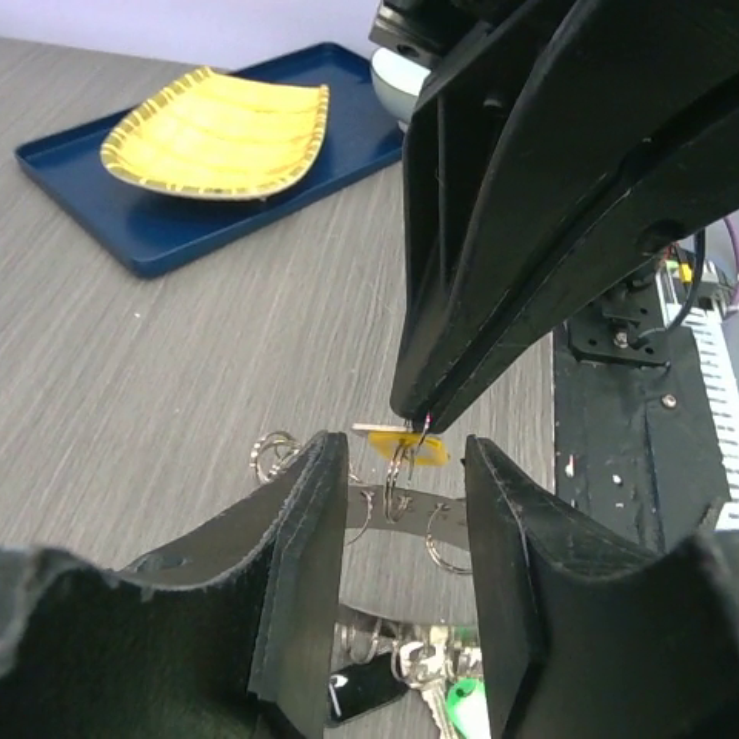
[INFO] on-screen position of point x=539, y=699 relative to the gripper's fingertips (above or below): Below.
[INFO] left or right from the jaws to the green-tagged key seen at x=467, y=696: Right.
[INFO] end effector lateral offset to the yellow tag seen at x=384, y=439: Left by 0.6 centimeters.
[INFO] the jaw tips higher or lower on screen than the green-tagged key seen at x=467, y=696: Higher.
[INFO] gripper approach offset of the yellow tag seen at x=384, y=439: 1.2 centimeters.
